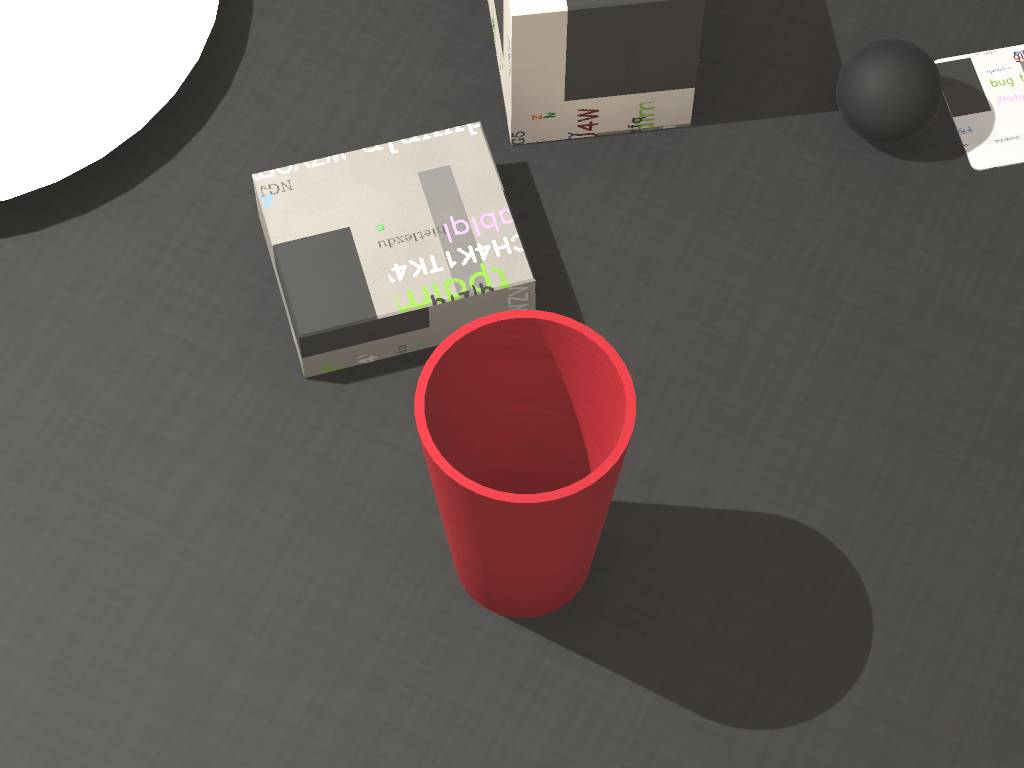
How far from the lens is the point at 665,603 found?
768 millimetres

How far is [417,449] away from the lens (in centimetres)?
79.7

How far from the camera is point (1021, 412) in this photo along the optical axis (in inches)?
31.73

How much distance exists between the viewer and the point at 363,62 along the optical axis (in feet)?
2.90

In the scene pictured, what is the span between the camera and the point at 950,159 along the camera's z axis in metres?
0.86

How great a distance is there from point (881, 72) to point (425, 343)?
0.20 m

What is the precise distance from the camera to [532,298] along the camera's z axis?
2.654ft

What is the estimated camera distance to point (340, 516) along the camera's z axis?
784 millimetres

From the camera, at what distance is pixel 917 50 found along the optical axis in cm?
84.1

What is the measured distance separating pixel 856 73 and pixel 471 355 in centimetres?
22.1

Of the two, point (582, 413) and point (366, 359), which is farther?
point (366, 359)

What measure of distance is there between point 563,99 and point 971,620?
0.24 m

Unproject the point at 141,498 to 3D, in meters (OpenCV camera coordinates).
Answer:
(-0.130, 0.040, 0.787)

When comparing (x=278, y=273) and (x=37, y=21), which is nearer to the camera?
(x=278, y=273)

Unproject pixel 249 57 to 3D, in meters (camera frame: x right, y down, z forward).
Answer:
(-0.103, -0.128, 0.884)

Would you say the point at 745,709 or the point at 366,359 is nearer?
the point at 745,709

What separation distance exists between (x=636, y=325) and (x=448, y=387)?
5.27 inches
